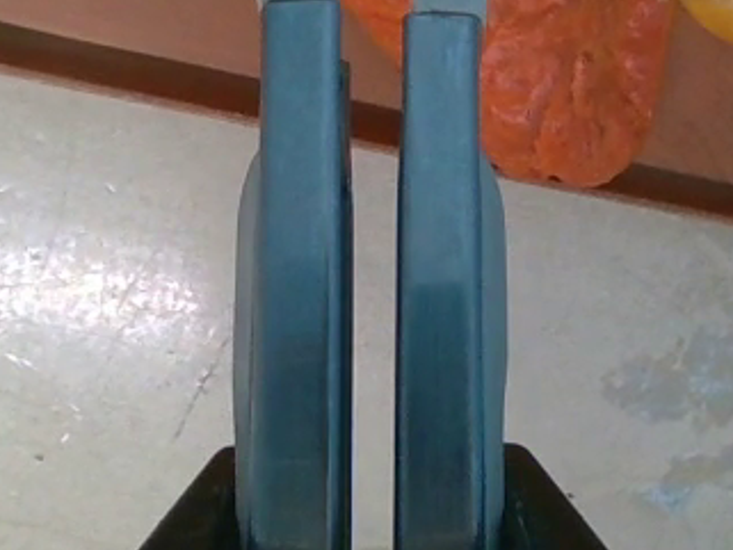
Looking at the point at (562,375) and the point at (85,227), the one further back is the point at (562,375).
The distance between the camera and the point at (725,151) comes out to 28.0 cm.
Compared with the point at (259,430), the point at (697,87) is farther from the lens by 18.8 cm.
As the crow flies, the point at (85,227) to the point at (551,112) is 13.4 cm.
A straight line from the point at (562,375) to the point at (697,87) would be 10.6 cm long.
Relative to the camera, the point at (3,505) sits at a depth of 29.4 cm.
The distance from the camera to the point at (551,112) is 22.1 cm.
